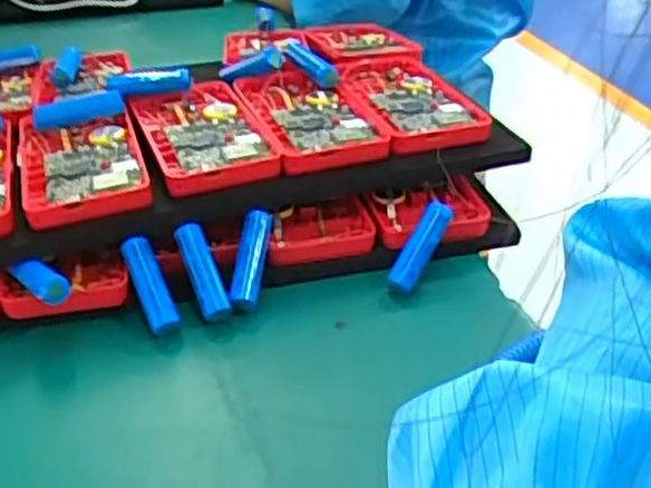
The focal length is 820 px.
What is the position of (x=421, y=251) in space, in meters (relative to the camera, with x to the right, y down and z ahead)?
(0.051, 0.004, 0.432)

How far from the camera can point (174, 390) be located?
1.245 feet

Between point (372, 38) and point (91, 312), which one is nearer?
point (91, 312)

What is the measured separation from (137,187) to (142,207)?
1.1 cm

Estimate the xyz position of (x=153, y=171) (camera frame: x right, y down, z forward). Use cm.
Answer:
(-8.8, -3.7, 42.0)

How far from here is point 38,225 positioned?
1.315 ft

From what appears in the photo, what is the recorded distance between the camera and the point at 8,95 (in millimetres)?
531

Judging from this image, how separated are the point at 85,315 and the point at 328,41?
1.000 feet

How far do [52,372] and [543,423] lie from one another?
0.243 metres

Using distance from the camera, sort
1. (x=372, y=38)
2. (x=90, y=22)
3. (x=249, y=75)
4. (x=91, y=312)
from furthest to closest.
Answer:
(x=90, y=22), (x=372, y=38), (x=249, y=75), (x=91, y=312)

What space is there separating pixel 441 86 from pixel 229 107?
0.133 metres

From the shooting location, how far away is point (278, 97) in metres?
0.490

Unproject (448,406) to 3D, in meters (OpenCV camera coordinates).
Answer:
(0.039, 0.051, 0.260)

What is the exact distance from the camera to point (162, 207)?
0.415 meters

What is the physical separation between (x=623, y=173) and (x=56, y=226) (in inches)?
60.96

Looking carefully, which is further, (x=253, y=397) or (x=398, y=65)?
(x=398, y=65)

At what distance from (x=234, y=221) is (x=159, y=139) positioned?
6.4 centimetres

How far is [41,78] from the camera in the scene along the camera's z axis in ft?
1.789

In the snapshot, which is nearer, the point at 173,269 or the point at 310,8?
the point at 173,269

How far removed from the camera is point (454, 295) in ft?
1.439

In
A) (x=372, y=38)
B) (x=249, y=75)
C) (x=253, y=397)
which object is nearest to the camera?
(x=253, y=397)

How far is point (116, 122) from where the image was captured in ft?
1.551

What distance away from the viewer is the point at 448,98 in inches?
19.65
